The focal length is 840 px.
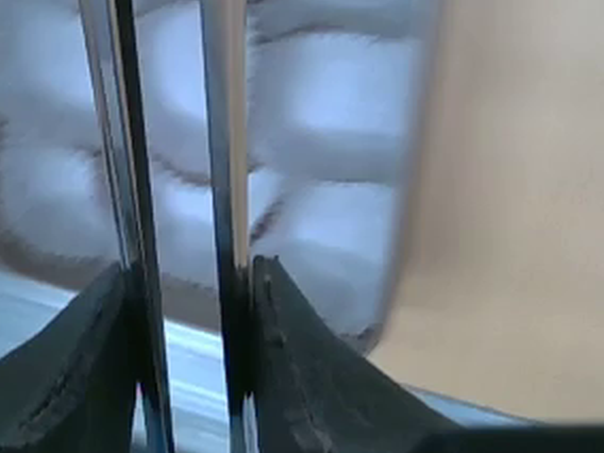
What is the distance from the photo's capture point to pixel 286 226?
35.3cm

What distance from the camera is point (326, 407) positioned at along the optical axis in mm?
83

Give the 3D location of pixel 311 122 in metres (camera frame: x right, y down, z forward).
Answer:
(0.003, -0.041, 0.329)

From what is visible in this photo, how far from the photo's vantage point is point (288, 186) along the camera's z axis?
0.34 metres

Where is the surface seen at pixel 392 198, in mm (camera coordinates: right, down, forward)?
(34, -11, 331)

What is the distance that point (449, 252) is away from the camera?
35.9 centimetres

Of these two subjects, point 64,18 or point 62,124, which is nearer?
point 64,18

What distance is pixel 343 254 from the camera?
0.36 meters

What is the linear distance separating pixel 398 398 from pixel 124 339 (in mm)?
51

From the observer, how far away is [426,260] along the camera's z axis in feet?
1.20

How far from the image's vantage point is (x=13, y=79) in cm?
34.7

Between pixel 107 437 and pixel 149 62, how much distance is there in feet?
0.79

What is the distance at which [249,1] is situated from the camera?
0.29m

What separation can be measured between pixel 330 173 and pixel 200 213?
61mm

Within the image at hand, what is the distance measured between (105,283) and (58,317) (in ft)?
0.05

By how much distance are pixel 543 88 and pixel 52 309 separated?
28.5cm

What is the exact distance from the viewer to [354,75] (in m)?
0.32

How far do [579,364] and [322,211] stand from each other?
0.419 ft

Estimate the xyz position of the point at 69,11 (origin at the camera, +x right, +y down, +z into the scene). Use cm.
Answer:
(-9.4, -8.6, 32.6)
